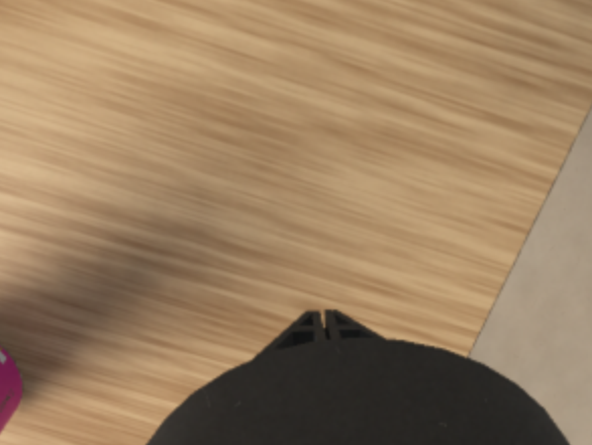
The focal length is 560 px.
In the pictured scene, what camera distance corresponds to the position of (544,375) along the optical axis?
2.193ft

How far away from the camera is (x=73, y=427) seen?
10.25 inches

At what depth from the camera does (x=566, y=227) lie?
698 mm

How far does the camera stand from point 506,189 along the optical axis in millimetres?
215

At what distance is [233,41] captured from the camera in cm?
19.4

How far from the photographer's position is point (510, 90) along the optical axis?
7.88 inches
